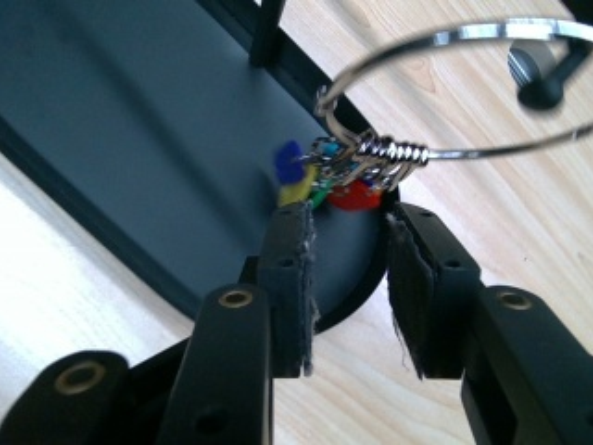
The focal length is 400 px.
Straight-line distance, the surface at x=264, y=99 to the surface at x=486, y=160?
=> 17.1 cm
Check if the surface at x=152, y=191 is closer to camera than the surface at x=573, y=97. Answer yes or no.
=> Yes
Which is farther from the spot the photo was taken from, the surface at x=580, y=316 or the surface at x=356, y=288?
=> I think the surface at x=580, y=316.
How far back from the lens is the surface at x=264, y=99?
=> 26.2 cm.
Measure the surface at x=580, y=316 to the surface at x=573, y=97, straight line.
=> Roughly 18.0 cm.
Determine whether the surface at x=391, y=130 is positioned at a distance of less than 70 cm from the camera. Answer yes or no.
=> Yes
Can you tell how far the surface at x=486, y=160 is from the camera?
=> It's roughly 29.7 cm from the lens.
